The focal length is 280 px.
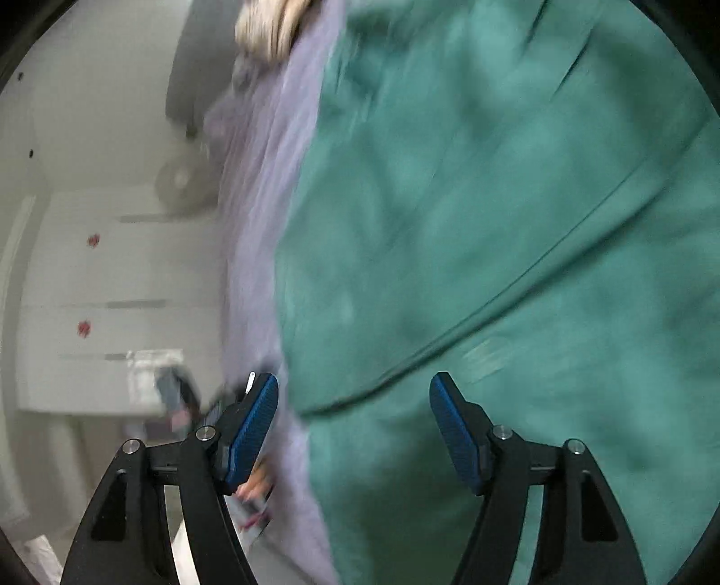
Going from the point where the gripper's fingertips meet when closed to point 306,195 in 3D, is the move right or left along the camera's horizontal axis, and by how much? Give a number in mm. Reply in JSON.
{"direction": "left", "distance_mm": 45}

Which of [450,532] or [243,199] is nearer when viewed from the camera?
[450,532]

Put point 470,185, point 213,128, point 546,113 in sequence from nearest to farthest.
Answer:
point 546,113, point 470,185, point 213,128

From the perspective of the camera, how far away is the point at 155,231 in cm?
166.0

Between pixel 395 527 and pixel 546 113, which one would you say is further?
pixel 395 527

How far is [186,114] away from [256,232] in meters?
1.461

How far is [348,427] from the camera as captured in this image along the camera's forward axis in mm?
176

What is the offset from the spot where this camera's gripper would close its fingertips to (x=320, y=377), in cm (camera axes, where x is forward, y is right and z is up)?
(7.9, -2.8, -2.0)

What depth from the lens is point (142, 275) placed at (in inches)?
61.08

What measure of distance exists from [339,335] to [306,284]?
6.6 centimetres

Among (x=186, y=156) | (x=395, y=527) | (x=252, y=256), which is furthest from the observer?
(x=186, y=156)

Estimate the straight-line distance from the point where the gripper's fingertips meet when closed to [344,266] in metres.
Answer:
0.075

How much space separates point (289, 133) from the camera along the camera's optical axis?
0.301 metres

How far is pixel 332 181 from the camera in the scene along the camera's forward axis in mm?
191

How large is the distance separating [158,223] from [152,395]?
127.9cm

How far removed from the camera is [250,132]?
0.595 meters

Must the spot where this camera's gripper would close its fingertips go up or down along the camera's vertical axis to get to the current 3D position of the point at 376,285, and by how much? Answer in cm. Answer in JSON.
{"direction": "up", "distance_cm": 4.7}

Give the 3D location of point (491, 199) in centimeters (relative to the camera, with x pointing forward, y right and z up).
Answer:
(8.8, 5.0, 3.9)

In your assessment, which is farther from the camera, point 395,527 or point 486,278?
point 395,527

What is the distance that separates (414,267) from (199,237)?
218.1cm

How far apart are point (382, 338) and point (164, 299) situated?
200.8 centimetres

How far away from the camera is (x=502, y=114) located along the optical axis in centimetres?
7.5

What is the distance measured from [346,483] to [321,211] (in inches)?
8.35

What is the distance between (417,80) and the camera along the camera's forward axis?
11.0 centimetres

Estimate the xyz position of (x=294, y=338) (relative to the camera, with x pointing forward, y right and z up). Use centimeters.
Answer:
(25.1, -5.6, -3.1)

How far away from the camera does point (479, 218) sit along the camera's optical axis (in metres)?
0.094

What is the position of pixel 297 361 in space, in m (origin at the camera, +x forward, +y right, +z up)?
(0.247, -0.053, -0.051)
